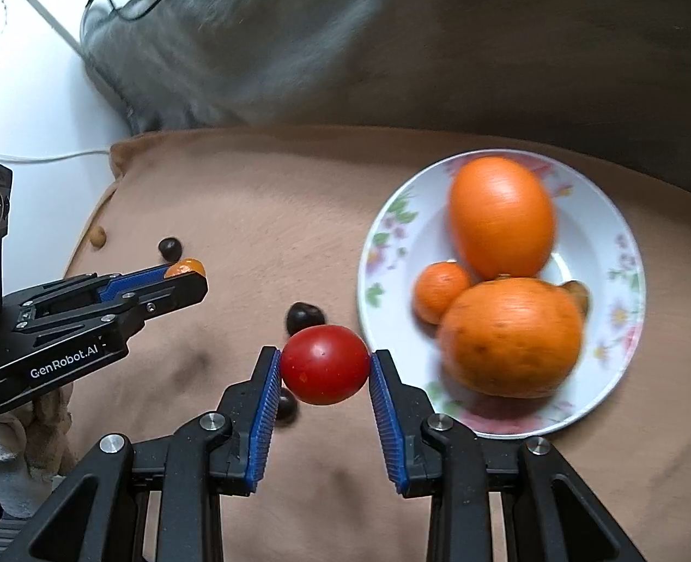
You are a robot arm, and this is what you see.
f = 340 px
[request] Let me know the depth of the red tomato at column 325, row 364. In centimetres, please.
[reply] roughly 10.6 centimeters
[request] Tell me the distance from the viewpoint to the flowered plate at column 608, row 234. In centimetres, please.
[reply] roughly 16.3 centimeters
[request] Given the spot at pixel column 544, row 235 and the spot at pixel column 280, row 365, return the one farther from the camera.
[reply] the spot at pixel column 544, row 235
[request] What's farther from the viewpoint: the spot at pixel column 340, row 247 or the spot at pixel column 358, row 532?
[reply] the spot at pixel column 340, row 247
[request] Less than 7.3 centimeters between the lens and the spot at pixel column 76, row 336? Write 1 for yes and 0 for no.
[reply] 0
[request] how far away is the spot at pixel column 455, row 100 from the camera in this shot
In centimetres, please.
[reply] roughly 19.6 centimeters
